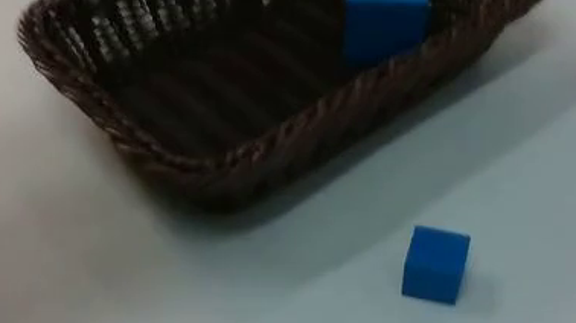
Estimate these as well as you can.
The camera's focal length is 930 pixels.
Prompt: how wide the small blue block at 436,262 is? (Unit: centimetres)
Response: around 2.9 cm

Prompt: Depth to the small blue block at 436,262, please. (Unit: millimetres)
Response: around 461 mm

